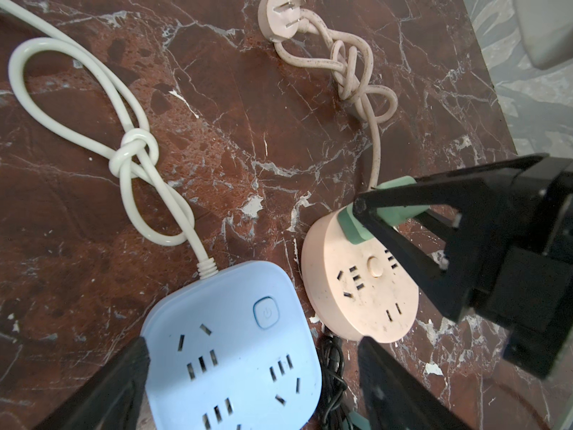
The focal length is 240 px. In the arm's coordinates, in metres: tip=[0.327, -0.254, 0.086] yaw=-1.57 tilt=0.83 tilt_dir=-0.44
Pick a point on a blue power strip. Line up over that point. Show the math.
Blue power strip: at (231, 354)
Spot straight below the gripper: (217, 333)
Gap right in the image ≈ 0.008 m
Gap up in the image ≈ -0.011 m
Image right, in the arm's axes = (cos(yaw), sin(yaw)) = (cos(-1.57), sin(-1.57)) = (0.001, -1.000)
Image up, in the arm's axes = (-sin(yaw), cos(yaw)) = (1.000, 0.001)
Move = gap right · image right + gap up · image up = 0.008 · (0.001, -1.000) + (-0.011) · (1.000, 0.001) = (-0.011, -0.008) m
Target = tip + move = (0.327, -0.254) + (-0.011, -0.008) = (0.316, -0.262) m
Length of the move = √((-0.011)² + (-0.008)²) = 0.014 m
Lined up already (within 0.02 m)? 0.014 < 0.02, so yes
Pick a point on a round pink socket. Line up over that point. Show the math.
Round pink socket: at (369, 294)
Spot straight below the gripper: (217, 333)
Gap right in the image ≈ 0.122 m
Gap up in the image ≈ 0.017 m
Image right, in the arm's axes = (cos(yaw), sin(yaw)) = (cos(-1.57), sin(-1.57)) = (0.001, -1.000)
Image up, in the arm's axes = (-sin(yaw), cos(yaw)) = (1.000, 0.001)
Move = gap right · image right + gap up · image up = 0.122 · (0.001, -1.000) + 0.017 · (1.000, 0.001) = (0.017, -0.122) m
Target = tip + move = (0.327, -0.254) + (0.017, -0.122) = (0.344, -0.376) m
Length of the move = √(0.017² + (-0.122)²) = 0.123 m
Lined up already (within 0.02 m)? 0.123 ≥ 0.02, so no
